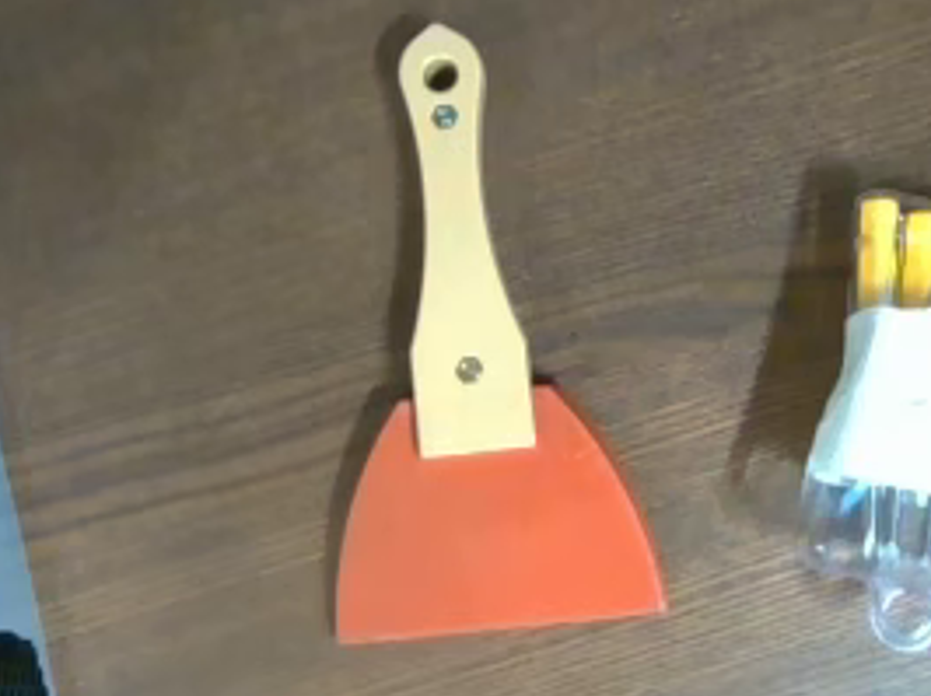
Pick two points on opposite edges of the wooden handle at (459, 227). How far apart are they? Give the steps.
True span ≈ 12.8 cm
Edge pixels: (444, 28), (477, 454)
Apparent span = √((477 − 444)² + (454 − 28)²) = 427 px
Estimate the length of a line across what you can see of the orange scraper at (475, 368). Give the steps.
True span ≈ 18.2 cm
Edge pixels: (440, 25), (502, 627)
Apparent span = √((502 − 440)² + (627 − 25)²) = 605 px
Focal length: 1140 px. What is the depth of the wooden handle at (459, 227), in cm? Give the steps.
Depth = focal length × true span ÷ apparent span = 1140 × 12.8 ÷ 427 = 34.2 cm
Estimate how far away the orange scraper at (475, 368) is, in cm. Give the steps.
Depth = focal length × true span ÷ apparent span = 1140 × 18.2 ÷ 605 = 34.3 cm
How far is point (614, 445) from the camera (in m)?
0.347
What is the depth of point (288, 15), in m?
0.365
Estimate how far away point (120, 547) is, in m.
0.348
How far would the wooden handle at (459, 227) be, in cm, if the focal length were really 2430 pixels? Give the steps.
Depth = focal length × true span ÷ apparent span = 2430 × 12.8 ÷ 427 = 72.8 cm
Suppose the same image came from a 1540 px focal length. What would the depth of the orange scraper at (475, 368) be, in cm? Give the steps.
Depth = focal length × true span ÷ apparent span = 1540 × 18.2 ÷ 605 = 46.3 cm
